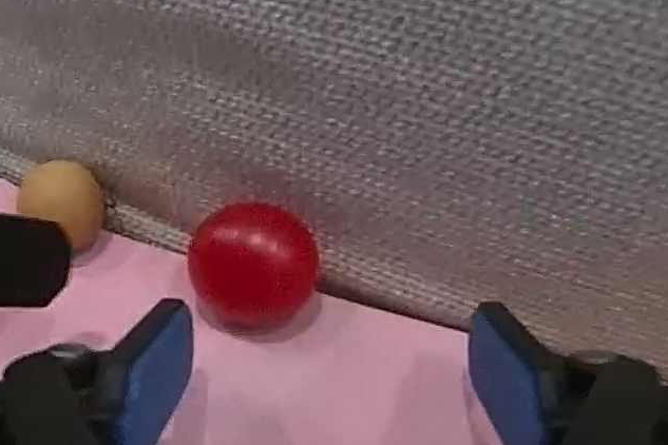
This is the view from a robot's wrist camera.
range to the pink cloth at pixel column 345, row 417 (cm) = 15.6
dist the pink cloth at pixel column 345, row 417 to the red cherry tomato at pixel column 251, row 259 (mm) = 41
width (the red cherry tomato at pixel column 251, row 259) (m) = 0.030
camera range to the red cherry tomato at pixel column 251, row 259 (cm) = 17.4
